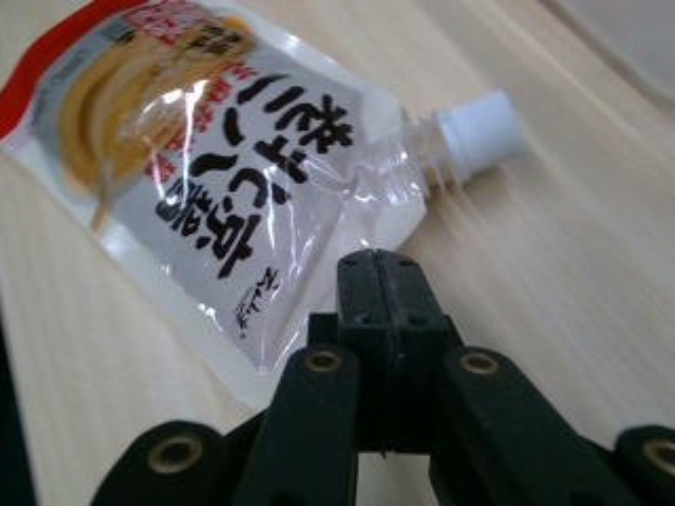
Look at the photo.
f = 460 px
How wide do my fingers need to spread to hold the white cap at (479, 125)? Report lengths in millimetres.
18 mm
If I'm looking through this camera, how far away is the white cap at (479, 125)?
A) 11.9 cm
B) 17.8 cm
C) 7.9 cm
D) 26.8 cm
A
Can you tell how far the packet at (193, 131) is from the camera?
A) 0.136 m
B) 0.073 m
A
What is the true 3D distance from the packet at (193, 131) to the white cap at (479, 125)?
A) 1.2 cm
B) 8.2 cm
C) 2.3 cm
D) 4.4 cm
B
